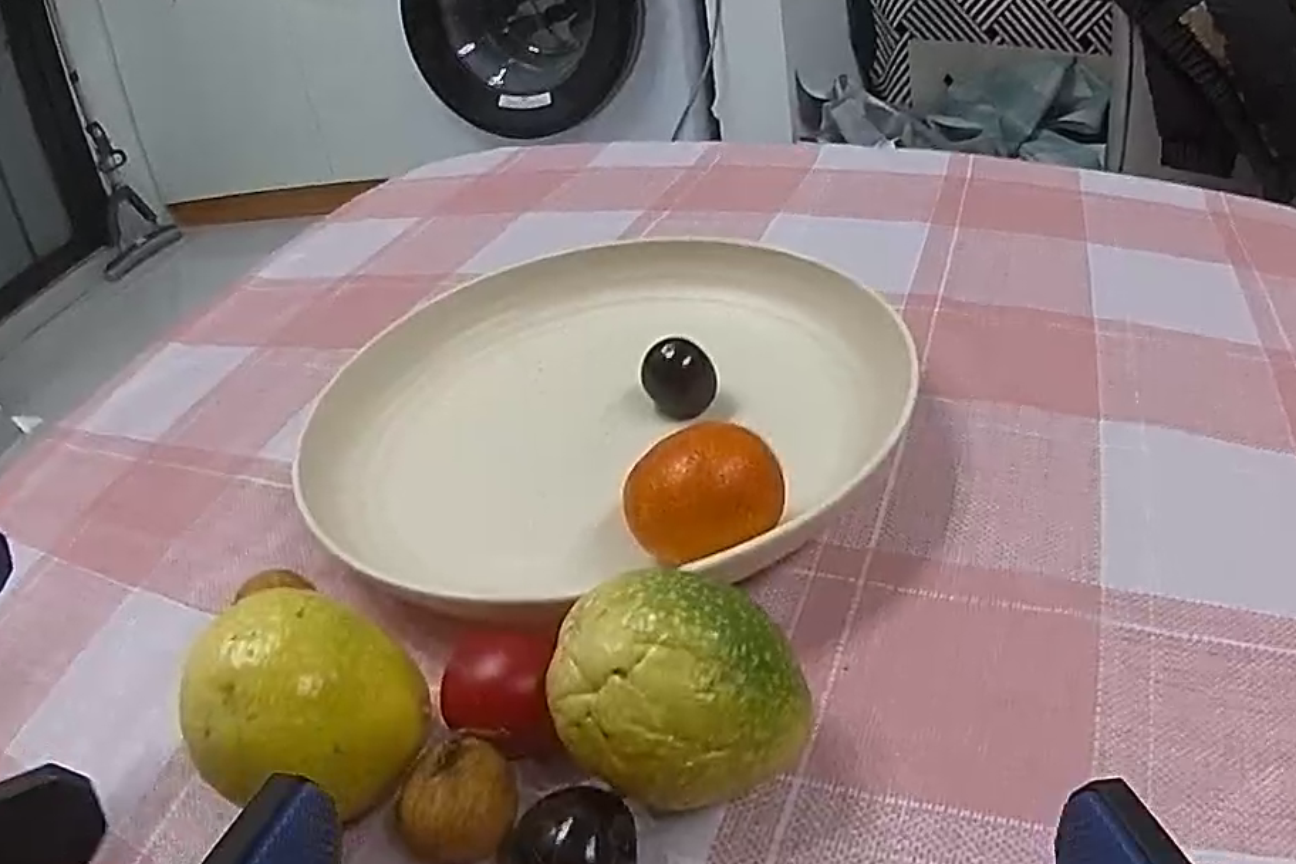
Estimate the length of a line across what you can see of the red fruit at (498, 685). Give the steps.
Physical size ≈ 2.6 cm
Edge pixels: (498, 630), (498, 746)
Size in the image = 746 - 630 = 116 px
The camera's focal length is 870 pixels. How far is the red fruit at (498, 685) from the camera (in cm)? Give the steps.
Depth = focal length × physical size / size in the image = 870 × 2.6 / 116 = 19.5 cm
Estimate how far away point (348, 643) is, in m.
0.169
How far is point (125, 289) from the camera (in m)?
1.860
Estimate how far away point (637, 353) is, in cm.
31.1
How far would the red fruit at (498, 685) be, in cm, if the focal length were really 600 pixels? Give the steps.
Depth = focal length × physical size / size in the image = 600 × 2.6 / 116 = 13.4 cm
